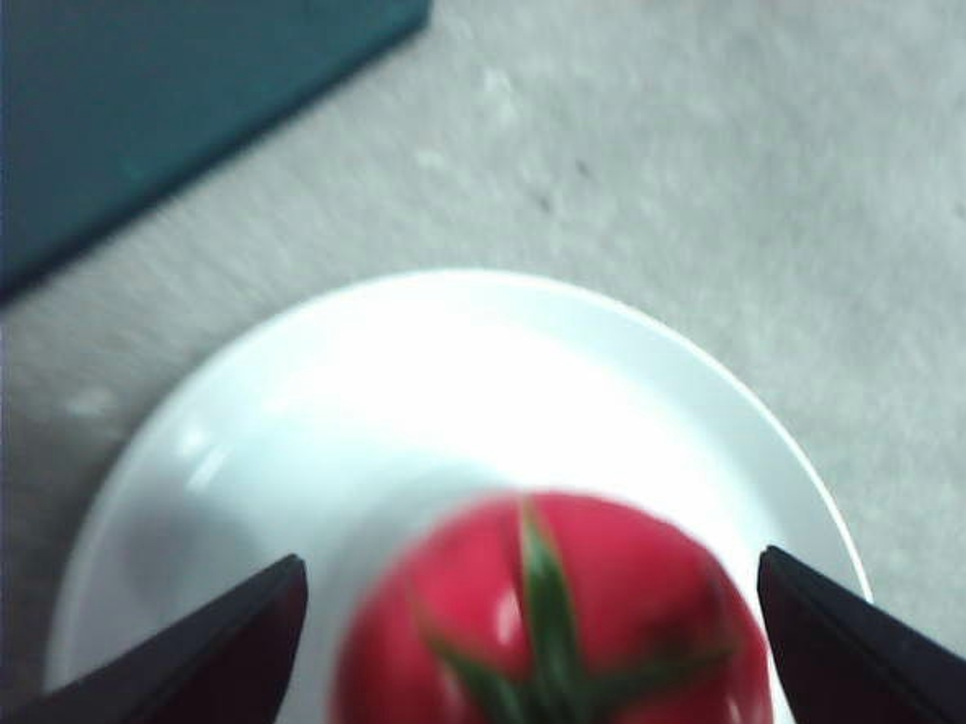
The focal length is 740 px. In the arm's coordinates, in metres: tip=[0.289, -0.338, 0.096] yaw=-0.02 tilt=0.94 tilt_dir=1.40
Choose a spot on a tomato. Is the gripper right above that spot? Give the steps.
Tomato: at (554, 646)
Spot straight below the gripper: (535, 581)
Error right in the image ≈ 0.004 m
Error up in the image ≈ -0.011 m
Image right, in the arm's axes = (cos(yaw), sin(yaw)) = (cos(-0.02), sin(-0.02)) = (1.000, -0.020)
Image up, in the arm's axes = (-sin(yaw), cos(yaw)) = (0.020, 1.000)
Move = error right × image right + error up × image up = 0.004 × (1.000, -0.020) + (-0.011) × (0.020, 1.000) = (0.004, -0.011) m
New position = tip + move = (0.289, -0.338) + (0.004, -0.011) = (0.293, -0.349) m
Length of the move = √(0.004² + (-0.011)²) = 0.012 m
Lined up (within 0.02 m)? 0.012 < 0.02, so yes
